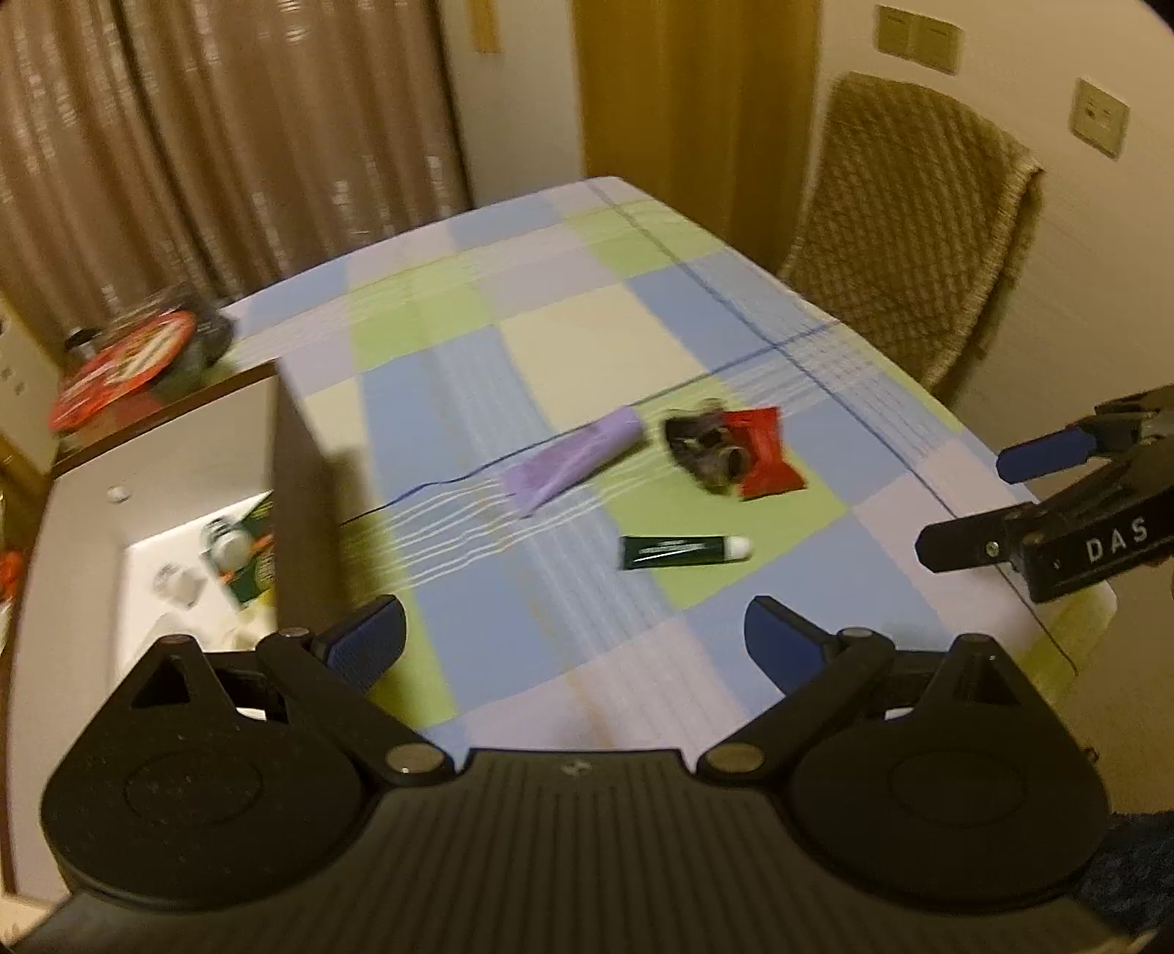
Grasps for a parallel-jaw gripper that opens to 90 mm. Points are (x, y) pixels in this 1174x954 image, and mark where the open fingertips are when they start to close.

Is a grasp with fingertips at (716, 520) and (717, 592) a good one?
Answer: Yes

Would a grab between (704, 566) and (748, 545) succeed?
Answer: No

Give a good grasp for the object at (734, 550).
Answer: [[710, 517], [718, 594]]

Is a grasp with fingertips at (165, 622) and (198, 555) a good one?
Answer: Yes

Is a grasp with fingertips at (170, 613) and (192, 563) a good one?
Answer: Yes

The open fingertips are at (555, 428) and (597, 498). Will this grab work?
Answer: Yes

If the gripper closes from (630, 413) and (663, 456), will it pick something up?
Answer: No

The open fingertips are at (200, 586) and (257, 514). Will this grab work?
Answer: No

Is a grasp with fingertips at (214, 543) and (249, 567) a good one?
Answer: Yes

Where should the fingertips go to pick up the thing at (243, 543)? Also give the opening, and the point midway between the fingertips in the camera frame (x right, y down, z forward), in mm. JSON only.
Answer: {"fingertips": [[203, 579], [269, 542]], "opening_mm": 66, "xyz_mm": [-259, 71, 355]}

